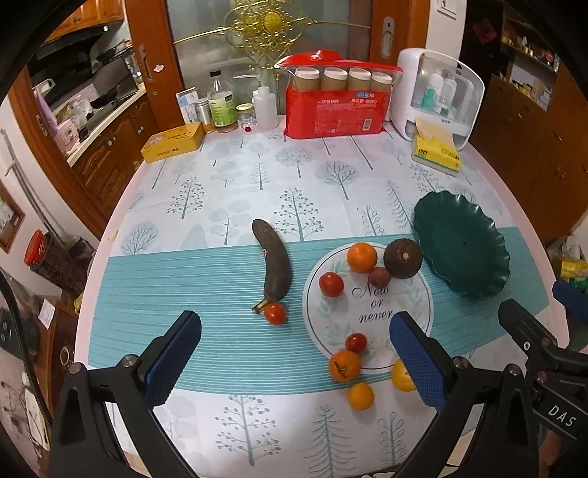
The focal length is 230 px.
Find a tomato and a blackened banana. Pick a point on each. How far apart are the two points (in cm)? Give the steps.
Tomato: pixel (275, 313), depth ≈ 27.6 cm
Blackened banana: pixel (274, 266), depth ≈ 30.7 cm
Offset in the image plane ≈ 5.7 cm
Depth offset = 30.7 − 27.6 = 3.1 cm
Distance = √(offset in the image plane² + depth offset²) = √(5.7² + 3.1²) = 6.5 cm
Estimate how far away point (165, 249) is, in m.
0.362
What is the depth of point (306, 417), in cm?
22.0
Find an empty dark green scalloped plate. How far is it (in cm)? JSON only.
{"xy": [461, 244], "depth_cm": 33.9}
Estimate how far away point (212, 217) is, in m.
0.397
